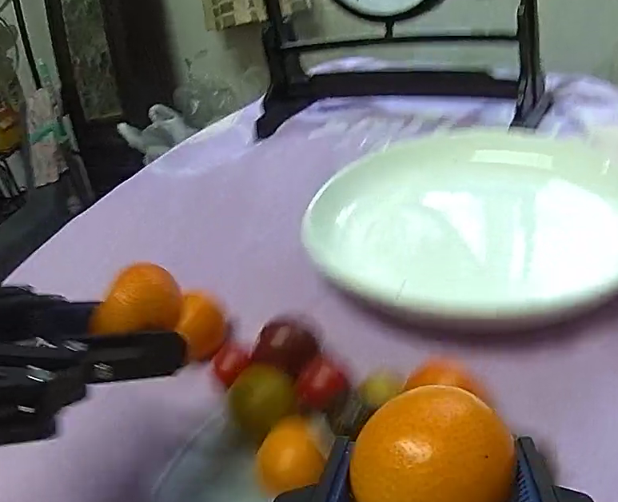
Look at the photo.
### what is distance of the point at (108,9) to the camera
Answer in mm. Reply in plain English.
It's about 1443 mm away.

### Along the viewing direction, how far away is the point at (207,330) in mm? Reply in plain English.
Approximately 309 mm.

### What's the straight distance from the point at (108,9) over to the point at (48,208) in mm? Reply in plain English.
Estimated: 838 mm.

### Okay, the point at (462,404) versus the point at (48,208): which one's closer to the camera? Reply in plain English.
I'd say the point at (462,404).

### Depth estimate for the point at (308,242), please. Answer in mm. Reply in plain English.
Maybe 329 mm.

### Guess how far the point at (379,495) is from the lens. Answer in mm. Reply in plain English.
That's 89 mm.

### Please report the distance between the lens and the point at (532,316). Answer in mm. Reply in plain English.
Close to 239 mm.

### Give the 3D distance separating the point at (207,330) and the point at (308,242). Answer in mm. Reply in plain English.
About 87 mm, straight-line.

